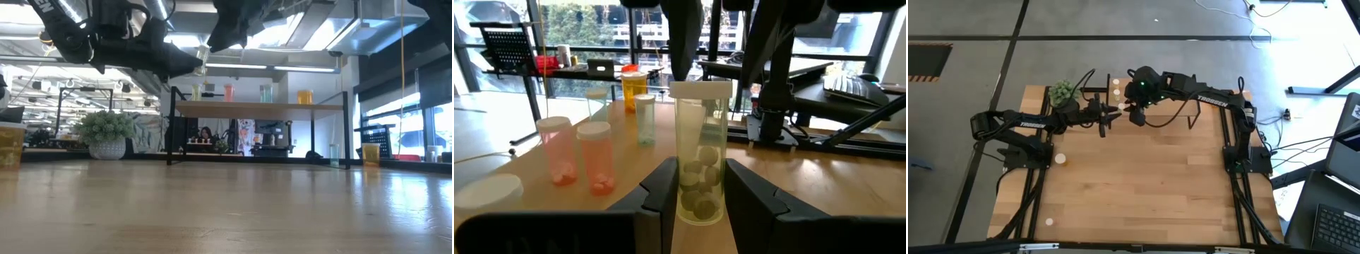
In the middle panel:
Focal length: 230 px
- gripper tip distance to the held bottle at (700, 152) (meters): 0.016
